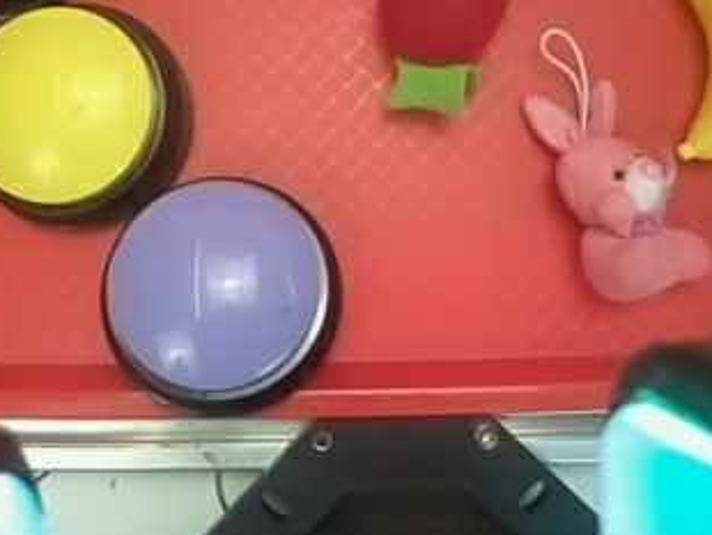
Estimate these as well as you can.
Query: Find the real distance, not the image one, between the spot at (329, 37) and the spot at (570, 400).
1: 45.5 cm
2: 27.7 cm
3: 16.9 cm
Result: 3
Query: Taking 20 cm as the threshold, is the spot at (329, 37) beyond it from the camera?
1: Yes
2: No
Result: 1
Query: depth from camera for the spot at (111, 132)
1: 11.9 cm
2: 25.9 cm
Result: 2
Query: Distance of the spot at (426, 345) from the lens?
1: 30.1 cm
2: 69.9 cm
3: 45.8 cm
4: 19.7 cm
Result: 1
Query: distance from the spot at (40, 223) to the spot at (382, 354)?
1: 44.9 cm
2: 14.3 cm
3: 25.4 cm
4: 8.1 cm
Result: 2
Query: What depth would a depth sensor at the camera report for the spot at (88, 81)?
1: 12.1 cm
2: 17.6 cm
3: 25.7 cm
4: 8.3 cm
Result: 3
